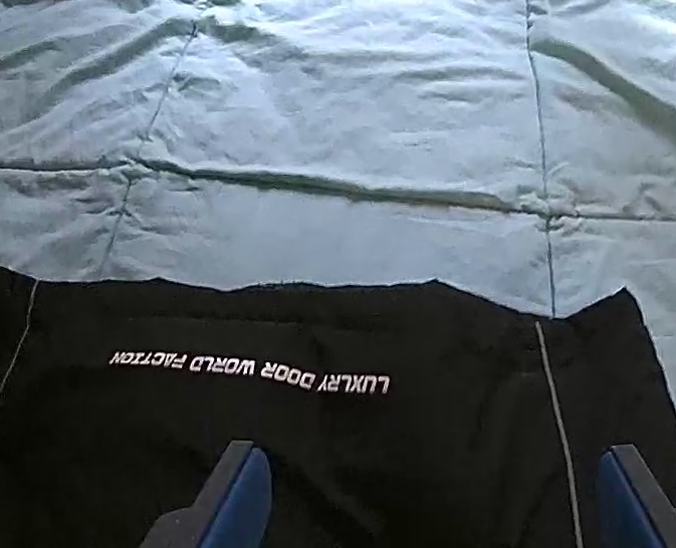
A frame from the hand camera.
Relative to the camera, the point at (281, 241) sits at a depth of 49.2 centimeters.
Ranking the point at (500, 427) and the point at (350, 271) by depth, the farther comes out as the point at (350, 271).
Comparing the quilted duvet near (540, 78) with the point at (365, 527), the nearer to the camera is the point at (365, 527).
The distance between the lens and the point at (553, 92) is 53.8 centimeters.
